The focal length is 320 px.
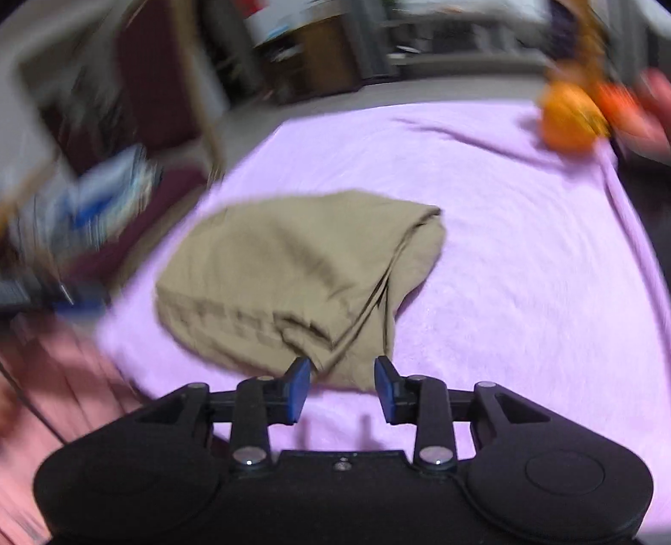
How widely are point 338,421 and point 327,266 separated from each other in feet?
0.385

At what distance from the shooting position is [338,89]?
206.4cm

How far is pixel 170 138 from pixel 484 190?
672 millimetres

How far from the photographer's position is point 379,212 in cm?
29.7

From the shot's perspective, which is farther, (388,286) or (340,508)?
(388,286)

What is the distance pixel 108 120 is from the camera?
3568 millimetres

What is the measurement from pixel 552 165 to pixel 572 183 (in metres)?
0.036

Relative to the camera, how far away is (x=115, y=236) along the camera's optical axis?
470 mm

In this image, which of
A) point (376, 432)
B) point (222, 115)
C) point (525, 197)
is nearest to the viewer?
point (376, 432)

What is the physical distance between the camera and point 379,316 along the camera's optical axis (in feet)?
0.749

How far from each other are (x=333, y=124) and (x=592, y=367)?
1.975 feet

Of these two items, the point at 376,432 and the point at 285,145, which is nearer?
the point at 376,432

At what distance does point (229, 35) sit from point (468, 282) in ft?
13.827

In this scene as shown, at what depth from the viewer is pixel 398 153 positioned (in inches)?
17.15

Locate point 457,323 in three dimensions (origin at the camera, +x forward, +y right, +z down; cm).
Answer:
(22.8, 9.3, 3.8)

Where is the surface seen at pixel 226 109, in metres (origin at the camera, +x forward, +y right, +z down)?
(3.249, -1.287, -1.939)

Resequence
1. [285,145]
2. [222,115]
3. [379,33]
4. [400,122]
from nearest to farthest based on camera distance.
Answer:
[400,122] → [285,145] → [379,33] → [222,115]

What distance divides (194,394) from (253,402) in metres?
0.017

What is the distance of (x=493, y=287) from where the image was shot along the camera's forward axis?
0.237 metres

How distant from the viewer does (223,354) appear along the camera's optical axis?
26.4cm

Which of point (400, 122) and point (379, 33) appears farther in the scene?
point (379, 33)

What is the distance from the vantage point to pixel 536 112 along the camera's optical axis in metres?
0.413

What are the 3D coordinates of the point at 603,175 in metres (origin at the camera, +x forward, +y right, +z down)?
(0.254, 0.304, -0.117)
